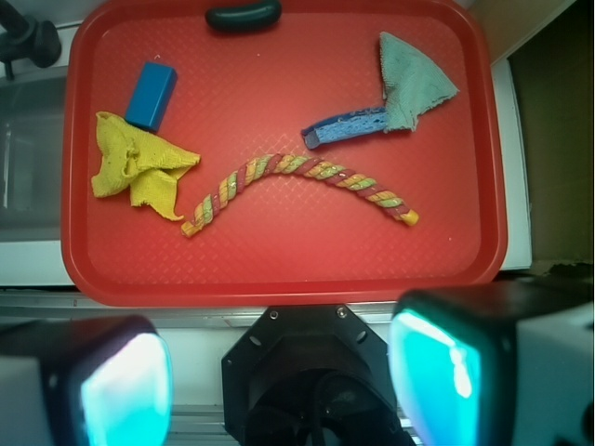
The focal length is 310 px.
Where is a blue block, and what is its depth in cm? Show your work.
Location: (152, 96)
Endpoints: (134, 89), (167, 101)
Size in pixels = √((167 - 134)² + (101 - 89)²) = 35 px
True size ≈ 3.3 cm
Depth = focal length × true size / size in pixels = 310 × 3.3 / 35 = 29.2 cm
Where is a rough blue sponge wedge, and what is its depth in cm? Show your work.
Location: (346, 125)
Endpoints: (303, 138), (386, 116)
Size in pixels = √((386 - 303)² + (138 - 116)²) = 86 px
True size ≈ 7.5 cm
Depth = focal length × true size / size in pixels = 310 × 7.5 / 86 = 27.0 cm
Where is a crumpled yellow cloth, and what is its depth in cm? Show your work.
Location: (136, 165)
Endpoints: (130, 198), (150, 133)
Size in pixels = √((150 - 130)² + (198 - 133)²) = 68 px
True size ≈ 6.0 cm
Depth = focal length × true size / size in pixels = 310 × 6.0 / 68 = 27.4 cm
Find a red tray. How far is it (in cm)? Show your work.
Location: (278, 270)
Endpoints: (64, 153), (499, 153)
Size in pixels = 499 - 64 = 435 px
True size ≈ 40.4 cm
Depth = focal length × true size / size in pixels = 310 × 40.4 / 435 = 28.8 cm
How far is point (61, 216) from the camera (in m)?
0.263
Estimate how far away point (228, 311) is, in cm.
27.5
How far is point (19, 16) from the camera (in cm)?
24.1
